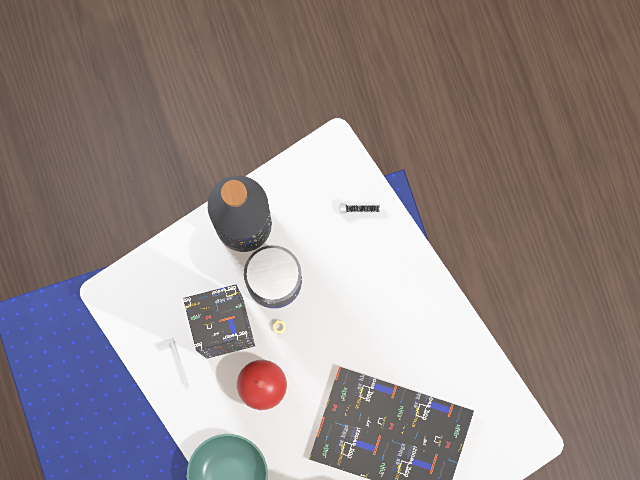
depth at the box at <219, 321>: 2.10 meters
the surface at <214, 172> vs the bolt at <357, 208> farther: the surface at <214, 172>
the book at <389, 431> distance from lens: 2.29 meters
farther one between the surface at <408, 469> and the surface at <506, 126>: the surface at <506, 126>
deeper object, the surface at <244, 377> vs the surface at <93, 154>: the surface at <93, 154>
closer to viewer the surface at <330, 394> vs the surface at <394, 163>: the surface at <330, 394>
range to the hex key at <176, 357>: 2.31 meters
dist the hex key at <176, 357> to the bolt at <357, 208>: 0.31 meters
